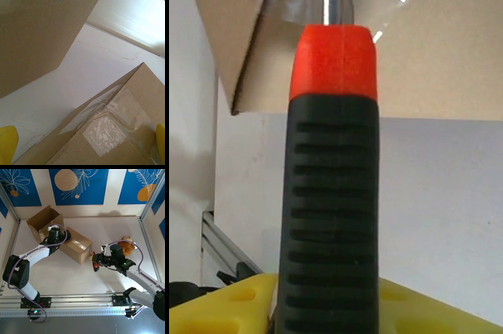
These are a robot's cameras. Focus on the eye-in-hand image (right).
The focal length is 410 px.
The camera sees the red collar at x=333, y=60 at a depth of 6.7 centimeters.
To fit around the red collar at x=333, y=60, the fingers should spread 1.4 centimeters.
Measured in 3D, the distance from the black ribbed handle at x=330, y=243 to the red collar at x=333, y=60 is 2.9 centimeters.
The photo places the black ribbed handle at x=330, y=243 at a depth of 5.9 centimeters.
